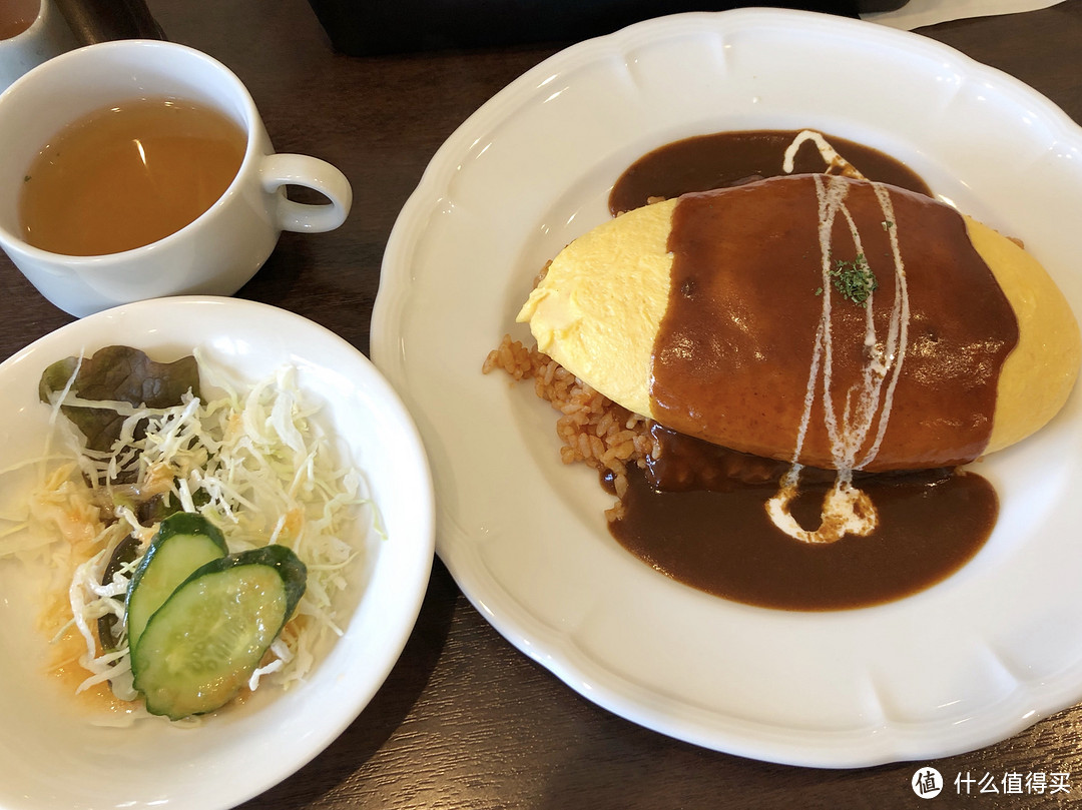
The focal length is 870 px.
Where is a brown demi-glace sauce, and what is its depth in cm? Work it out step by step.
Pixel: (733, 486)
Edge pixels: (759, 132), (838, 606)
Size in the image = √((838 - 759)² + (606 - 132)²) = 481 px
Actual size ≈ 16.9 cm
Distance = focal length × actual size / size in the image = 870 × 16.9 / 481 = 30.6 cm
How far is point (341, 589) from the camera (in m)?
0.264
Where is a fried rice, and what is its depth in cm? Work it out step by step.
Pixel: (581, 418)
Edge pixels: (501, 341), (644, 468)
Size in the image = √((644 - 501)² + (468 - 341)²) = 191 px
Actual size ≈ 7.1 cm
Distance = focal length × actual size / size in the image = 870 × 7.1 / 191 = 32.3 cm
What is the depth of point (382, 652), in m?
0.242
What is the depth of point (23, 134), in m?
0.301
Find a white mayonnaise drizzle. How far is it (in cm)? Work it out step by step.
Pixel: (874, 376)
Edge pixels: (838, 539), (854, 169)
Size in the image = √((854 - 838)² + (539 - 169)²) = 370 px
Actual size ≈ 12.8 cm
Distance = focal length × actual size / size in the image = 870 × 12.8 / 370 = 30.1 cm
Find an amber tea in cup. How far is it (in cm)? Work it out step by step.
Pixel: (127, 175)
Edge pixels: (19, 218), (242, 130)
Size in the image = √((242 - 19)² + (218 - 130)²) = 240 px
Actual size ≈ 8.5 cm
Distance = focal length × actual size / size in the image = 870 × 8.5 / 240 = 30.8 cm
